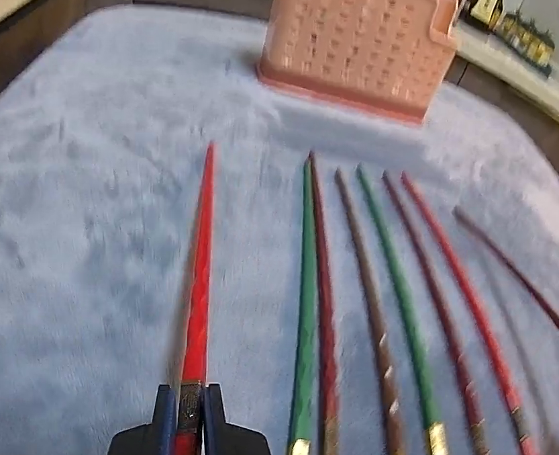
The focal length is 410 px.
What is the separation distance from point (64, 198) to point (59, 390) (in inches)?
4.64

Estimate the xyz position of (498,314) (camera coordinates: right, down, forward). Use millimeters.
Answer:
(159, 54, 260)

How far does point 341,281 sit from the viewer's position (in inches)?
9.22

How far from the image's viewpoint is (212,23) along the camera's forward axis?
0.49 metres

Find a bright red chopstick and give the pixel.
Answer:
(198, 283)

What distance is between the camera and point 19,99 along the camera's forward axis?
0.905ft

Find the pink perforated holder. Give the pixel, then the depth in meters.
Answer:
(362, 48), 0.358 meters

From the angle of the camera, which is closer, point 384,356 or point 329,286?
point 384,356

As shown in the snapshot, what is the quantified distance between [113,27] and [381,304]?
0.42m

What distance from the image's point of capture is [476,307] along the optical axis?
0.25 meters

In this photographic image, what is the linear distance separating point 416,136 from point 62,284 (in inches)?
14.12

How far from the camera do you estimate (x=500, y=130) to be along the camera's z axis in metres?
0.54

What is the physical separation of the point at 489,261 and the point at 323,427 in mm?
207

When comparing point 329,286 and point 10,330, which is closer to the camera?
point 10,330

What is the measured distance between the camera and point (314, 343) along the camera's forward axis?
0.658 ft

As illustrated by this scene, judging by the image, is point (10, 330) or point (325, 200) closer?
point (10, 330)

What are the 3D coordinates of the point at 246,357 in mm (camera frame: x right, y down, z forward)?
(-14, 59, 183)

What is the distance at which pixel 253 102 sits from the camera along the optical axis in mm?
352

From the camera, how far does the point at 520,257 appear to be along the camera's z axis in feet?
1.05
